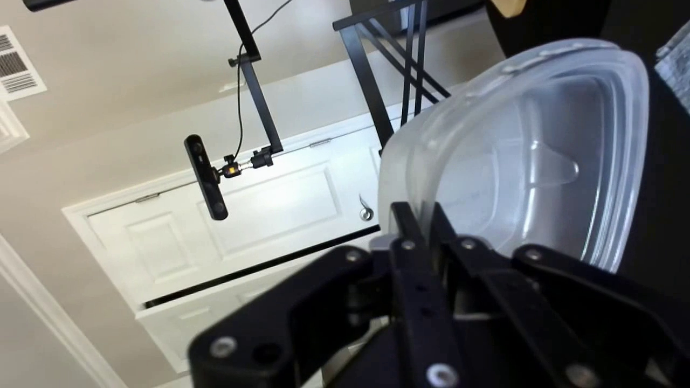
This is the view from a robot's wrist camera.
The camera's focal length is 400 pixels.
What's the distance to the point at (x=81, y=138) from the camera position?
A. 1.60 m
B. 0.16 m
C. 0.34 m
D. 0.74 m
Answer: A
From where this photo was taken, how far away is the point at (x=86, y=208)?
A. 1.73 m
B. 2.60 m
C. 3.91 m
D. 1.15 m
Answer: A
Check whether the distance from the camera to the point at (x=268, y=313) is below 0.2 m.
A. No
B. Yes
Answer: B
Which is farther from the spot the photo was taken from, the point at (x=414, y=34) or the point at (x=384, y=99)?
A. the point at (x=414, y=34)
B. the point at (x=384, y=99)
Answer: B
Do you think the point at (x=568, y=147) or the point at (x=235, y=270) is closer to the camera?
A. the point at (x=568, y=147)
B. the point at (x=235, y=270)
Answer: A
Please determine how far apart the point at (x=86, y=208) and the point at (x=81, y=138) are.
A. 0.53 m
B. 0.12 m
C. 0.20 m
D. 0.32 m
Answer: D
